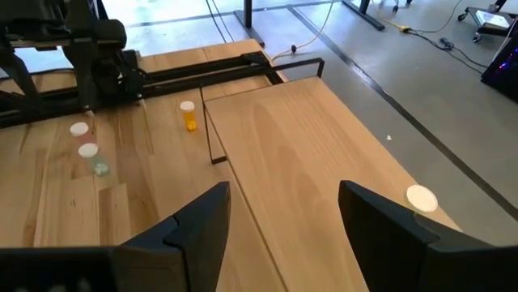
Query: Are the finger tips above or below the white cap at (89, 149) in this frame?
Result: Below.
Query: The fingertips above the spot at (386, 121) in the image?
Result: No.
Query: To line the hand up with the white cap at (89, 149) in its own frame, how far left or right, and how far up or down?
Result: 29.7 centimetres to the left, 10.0 centimetres down.
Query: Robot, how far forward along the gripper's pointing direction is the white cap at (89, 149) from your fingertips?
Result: ~30.1 centimetres.
